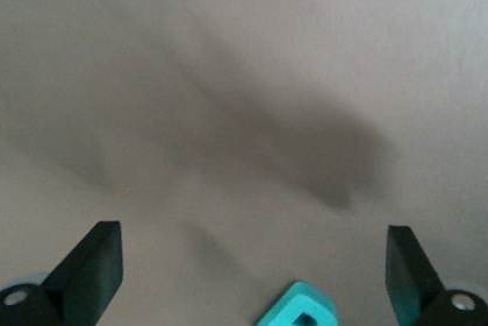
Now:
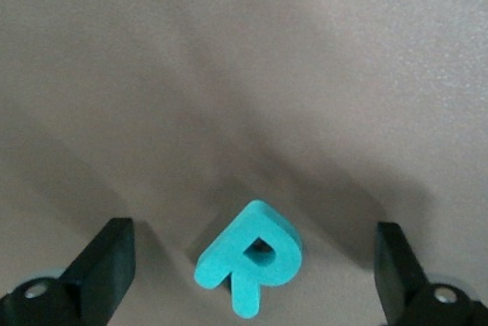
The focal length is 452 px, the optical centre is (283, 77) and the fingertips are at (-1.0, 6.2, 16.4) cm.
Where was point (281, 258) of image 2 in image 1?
out of view
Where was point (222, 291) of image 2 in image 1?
out of view
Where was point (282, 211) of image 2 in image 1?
[320, 288]
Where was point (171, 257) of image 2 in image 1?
[234, 324]
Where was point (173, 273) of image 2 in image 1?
out of view
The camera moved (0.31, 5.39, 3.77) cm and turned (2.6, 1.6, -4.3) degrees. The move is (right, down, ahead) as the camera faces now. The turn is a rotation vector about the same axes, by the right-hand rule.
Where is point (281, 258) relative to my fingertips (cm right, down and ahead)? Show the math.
Match in image 1: out of view, so can't triangulate
Depth ≈ 14.1 cm
Right of the camera = (x - centre x) × depth / focal length = (281 - 283) × 14.1 / 452 = -0.1 cm
Down from the camera = (y - centre y) × depth / focal length = (258 - 77) × 14.1 / 452 = 5.6 cm
From the fingertips = (right, down, depth) - fingertips = (-0.1, 5.6, 14.1) - (-1.0, 6.2, 16.4) = (0.9, -0.6, -2.3) cm
Would the fingertips close on that exact spot? yes
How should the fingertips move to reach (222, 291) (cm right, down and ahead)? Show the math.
Match in image 1: out of view, so can't triangulate
Depth ≈ 15.3 cm
Right of the camera = (x - centre x) × depth / focal length = (222 - 283) × 15.3 / 452 = -2.1 cm
Down from the camera = (y - centre y) × depth / focal length = (291 - 77) × 15.3 / 452 = 7.2 cm
From the fingertips = (right, down, depth) - fingertips = (-2.1, 7.2, 15.3) - (-1.0, 6.2, 16.4) = (-1.1, 1.0, -1.1) cm
Would the fingertips close on that exact spot? yes
